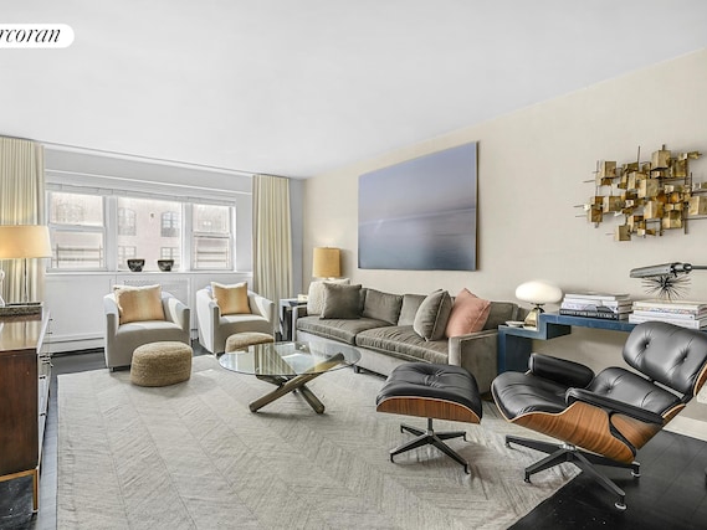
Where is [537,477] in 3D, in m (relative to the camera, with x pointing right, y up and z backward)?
(0.95, -1.11, -2.21)

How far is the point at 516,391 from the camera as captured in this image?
225 cm

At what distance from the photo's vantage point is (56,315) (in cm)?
473

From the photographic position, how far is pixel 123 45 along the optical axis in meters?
2.49

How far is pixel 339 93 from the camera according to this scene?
10.8 ft

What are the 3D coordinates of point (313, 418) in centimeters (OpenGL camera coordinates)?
(-29, -109, -294)

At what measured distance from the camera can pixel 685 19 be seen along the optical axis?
94.3 inches

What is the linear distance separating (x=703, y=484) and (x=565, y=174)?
2198 millimetres

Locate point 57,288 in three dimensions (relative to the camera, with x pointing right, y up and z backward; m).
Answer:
(-3.47, -0.28, -4.73)

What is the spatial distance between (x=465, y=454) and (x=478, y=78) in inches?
101

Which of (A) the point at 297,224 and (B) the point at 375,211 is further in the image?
(A) the point at 297,224

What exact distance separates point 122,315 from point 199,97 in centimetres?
246

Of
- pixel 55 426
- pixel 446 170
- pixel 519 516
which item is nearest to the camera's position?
pixel 519 516

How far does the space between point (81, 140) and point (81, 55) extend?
2.19 m

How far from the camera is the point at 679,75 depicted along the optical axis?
2800 mm

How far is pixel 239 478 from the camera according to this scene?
2120 mm

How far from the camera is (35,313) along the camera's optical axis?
9.95ft

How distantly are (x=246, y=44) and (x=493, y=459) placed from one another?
2.86 m

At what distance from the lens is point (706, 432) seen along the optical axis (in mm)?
2706

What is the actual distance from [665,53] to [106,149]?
17.3 ft

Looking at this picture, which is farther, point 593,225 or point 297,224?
point 297,224

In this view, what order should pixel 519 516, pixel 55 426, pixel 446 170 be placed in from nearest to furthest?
pixel 519 516
pixel 55 426
pixel 446 170

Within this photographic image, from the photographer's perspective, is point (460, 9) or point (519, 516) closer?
point (519, 516)
